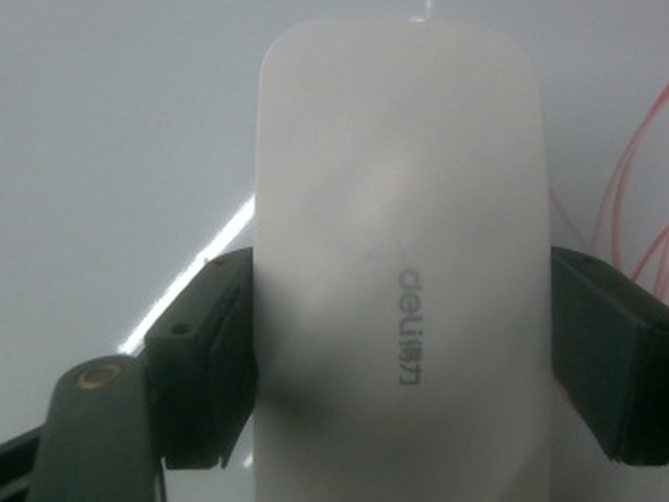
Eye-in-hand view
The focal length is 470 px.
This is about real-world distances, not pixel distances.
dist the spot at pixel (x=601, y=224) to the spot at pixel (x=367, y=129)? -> About 2.9 inches.
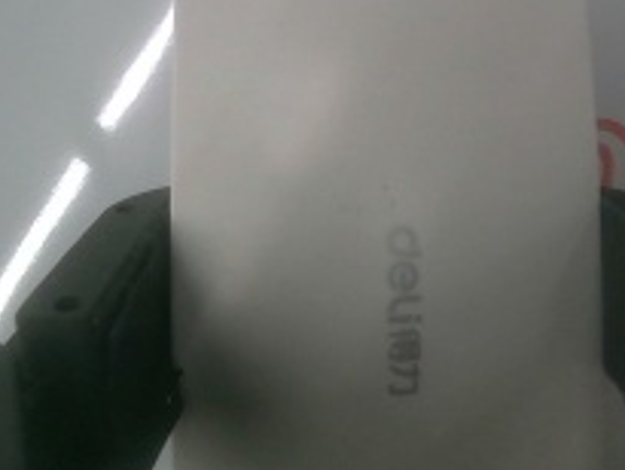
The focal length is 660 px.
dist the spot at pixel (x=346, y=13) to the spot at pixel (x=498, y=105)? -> About 0.9 inches.
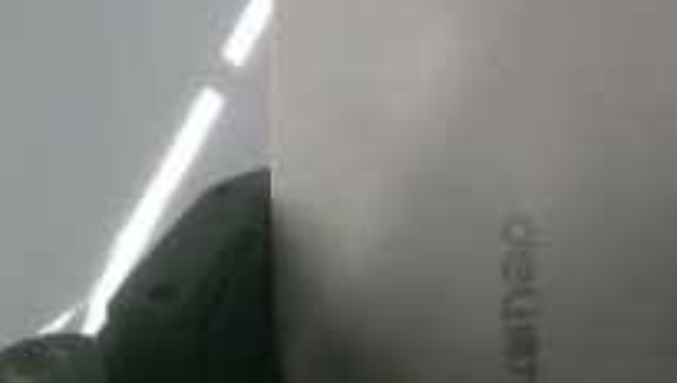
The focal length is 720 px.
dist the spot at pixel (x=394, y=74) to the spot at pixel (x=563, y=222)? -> About 1.1 inches.
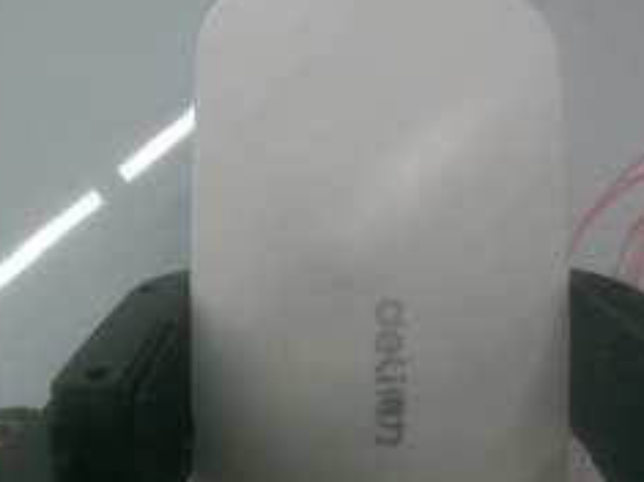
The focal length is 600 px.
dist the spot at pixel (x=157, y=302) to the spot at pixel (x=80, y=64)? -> About 3.5 inches.
